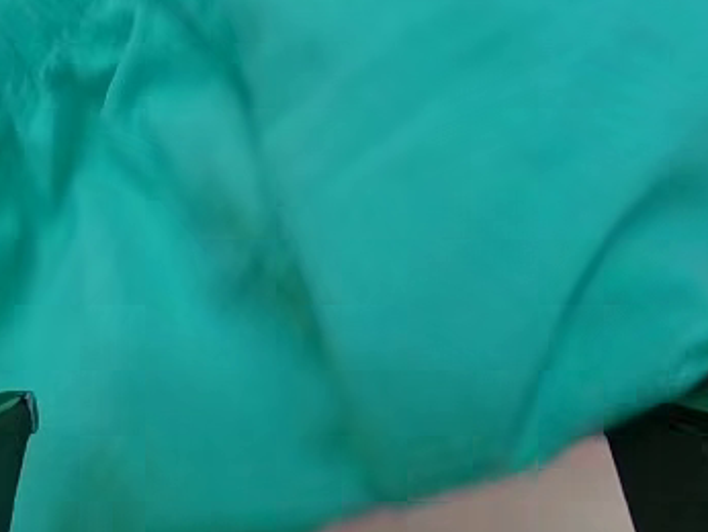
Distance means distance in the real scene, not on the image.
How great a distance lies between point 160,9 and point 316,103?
0.045m

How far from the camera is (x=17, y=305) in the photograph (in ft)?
0.434

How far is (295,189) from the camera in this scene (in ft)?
0.330

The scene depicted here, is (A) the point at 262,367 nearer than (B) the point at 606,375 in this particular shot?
No

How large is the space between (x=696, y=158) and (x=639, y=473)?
0.113ft

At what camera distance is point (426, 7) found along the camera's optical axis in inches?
3.78

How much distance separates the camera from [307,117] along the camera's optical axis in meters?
0.101

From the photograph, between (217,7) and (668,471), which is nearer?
(668,471)

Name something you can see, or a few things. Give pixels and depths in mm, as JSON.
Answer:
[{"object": "shorts", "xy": [299, 195], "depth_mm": 100}]

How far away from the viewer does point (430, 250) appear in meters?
0.087

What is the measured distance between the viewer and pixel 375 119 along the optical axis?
0.310ft

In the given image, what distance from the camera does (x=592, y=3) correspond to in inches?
3.71

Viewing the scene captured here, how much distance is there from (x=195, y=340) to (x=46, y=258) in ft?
0.111

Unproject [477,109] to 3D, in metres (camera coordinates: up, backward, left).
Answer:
(0.017, -0.091, -0.013)

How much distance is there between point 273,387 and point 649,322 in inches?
2.10

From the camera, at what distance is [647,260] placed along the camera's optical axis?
86 mm

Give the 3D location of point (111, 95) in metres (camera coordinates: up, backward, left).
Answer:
(0.028, -0.132, 0.040)
